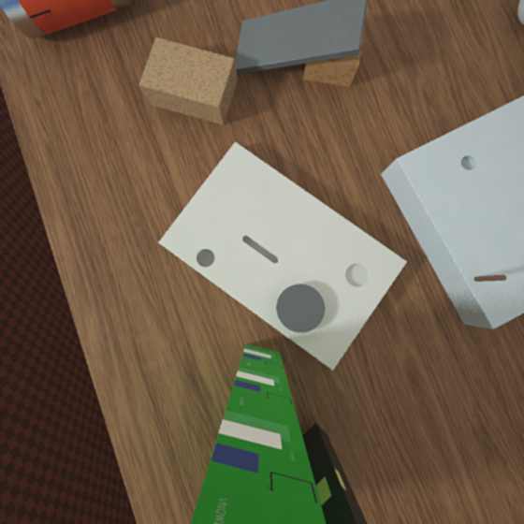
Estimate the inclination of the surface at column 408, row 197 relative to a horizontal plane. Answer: ~90°
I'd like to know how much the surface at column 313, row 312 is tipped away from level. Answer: ~0°
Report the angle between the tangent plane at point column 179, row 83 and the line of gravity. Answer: ~90°
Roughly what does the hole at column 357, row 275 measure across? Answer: ~0.020 metres
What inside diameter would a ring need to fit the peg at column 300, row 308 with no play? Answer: ~0.040 metres
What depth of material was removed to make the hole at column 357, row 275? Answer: ~0.004 metres
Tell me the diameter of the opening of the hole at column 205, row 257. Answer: ~0.016 metres
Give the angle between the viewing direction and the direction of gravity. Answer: ~5°
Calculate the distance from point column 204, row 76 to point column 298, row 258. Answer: ~0.177 metres
